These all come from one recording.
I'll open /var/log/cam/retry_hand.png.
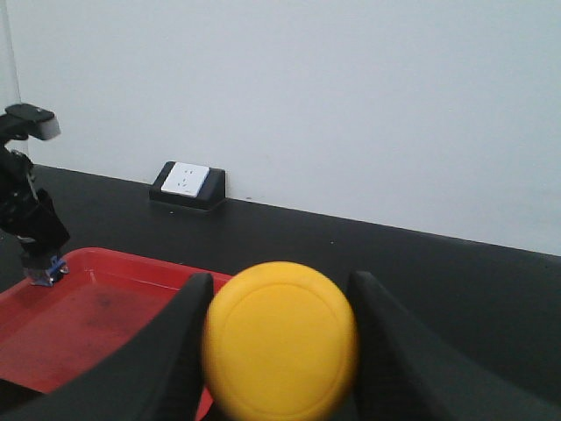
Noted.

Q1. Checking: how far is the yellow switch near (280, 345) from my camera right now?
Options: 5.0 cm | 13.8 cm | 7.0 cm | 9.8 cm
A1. 9.8 cm

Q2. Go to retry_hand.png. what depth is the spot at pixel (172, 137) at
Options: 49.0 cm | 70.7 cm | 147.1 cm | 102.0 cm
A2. 102.0 cm

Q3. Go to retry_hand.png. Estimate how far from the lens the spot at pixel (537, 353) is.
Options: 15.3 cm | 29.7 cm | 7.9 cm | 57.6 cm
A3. 57.6 cm

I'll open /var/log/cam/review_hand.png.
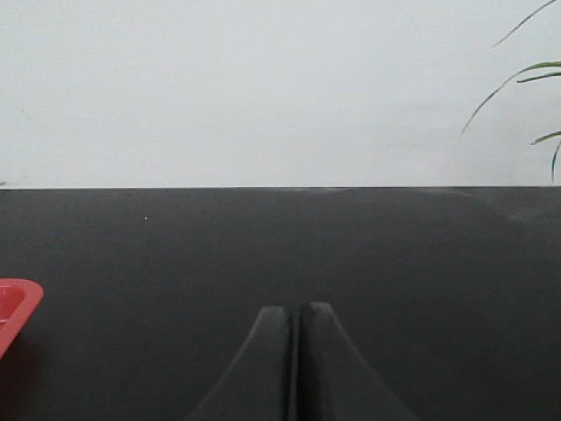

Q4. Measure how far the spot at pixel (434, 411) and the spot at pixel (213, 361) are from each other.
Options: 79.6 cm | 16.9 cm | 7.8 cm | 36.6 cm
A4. 16.9 cm

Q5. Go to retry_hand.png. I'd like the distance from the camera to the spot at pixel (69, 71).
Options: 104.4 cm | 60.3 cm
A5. 104.4 cm

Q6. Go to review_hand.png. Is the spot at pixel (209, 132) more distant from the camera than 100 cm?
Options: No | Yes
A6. No

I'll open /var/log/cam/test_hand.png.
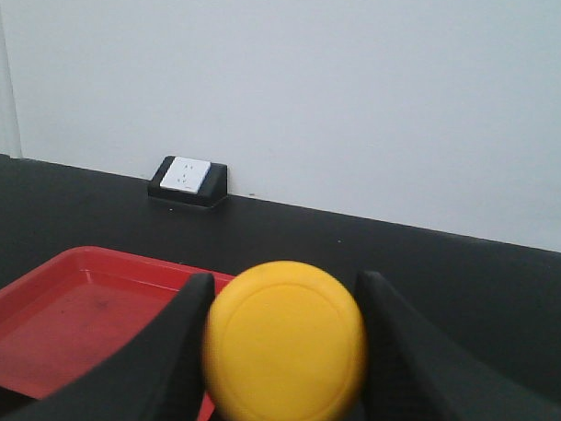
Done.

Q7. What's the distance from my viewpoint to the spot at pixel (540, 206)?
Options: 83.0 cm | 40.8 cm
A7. 83.0 cm

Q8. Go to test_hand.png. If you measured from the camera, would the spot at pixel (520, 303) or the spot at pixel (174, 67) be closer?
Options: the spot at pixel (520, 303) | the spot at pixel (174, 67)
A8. the spot at pixel (520, 303)

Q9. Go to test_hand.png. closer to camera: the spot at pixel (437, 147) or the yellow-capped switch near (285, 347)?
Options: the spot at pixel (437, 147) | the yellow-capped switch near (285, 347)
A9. the yellow-capped switch near (285, 347)

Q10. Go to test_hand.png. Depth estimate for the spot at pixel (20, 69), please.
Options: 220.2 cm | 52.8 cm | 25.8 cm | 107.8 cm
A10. 107.8 cm

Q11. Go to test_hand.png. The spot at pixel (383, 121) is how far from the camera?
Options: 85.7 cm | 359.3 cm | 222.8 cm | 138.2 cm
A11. 85.7 cm

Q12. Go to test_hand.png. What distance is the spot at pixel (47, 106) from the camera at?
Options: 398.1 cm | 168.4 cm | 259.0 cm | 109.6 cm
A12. 109.6 cm

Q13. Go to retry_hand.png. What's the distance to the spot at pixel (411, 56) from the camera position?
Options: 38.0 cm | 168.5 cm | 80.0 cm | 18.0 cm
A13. 80.0 cm

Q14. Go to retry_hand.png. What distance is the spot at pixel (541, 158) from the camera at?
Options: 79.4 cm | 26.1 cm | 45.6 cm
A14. 79.4 cm

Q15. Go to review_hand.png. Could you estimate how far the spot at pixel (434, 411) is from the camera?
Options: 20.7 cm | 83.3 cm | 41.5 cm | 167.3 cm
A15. 41.5 cm

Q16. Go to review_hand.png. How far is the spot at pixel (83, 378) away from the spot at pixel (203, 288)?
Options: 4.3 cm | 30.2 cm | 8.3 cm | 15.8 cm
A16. 15.8 cm

